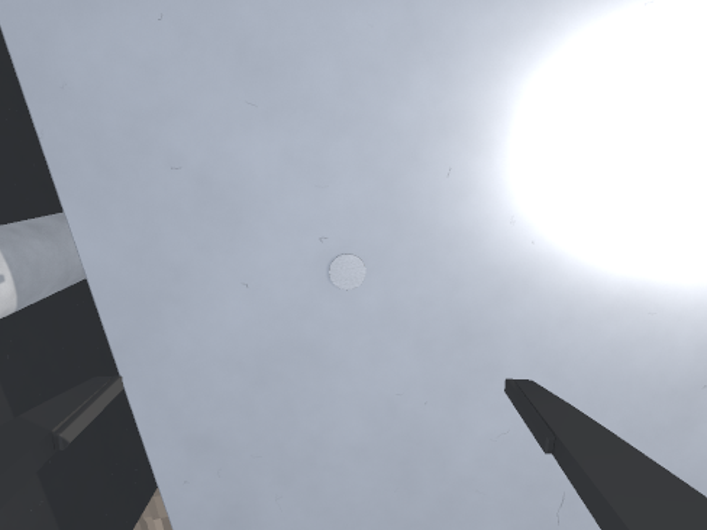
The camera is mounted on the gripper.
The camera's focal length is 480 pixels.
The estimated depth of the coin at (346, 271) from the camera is 333 mm.
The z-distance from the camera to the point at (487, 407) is 360 mm.
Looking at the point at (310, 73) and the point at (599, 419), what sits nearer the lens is the point at (310, 73).
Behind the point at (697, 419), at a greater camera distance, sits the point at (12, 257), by 102 mm.
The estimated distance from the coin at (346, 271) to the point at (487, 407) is 148 mm.
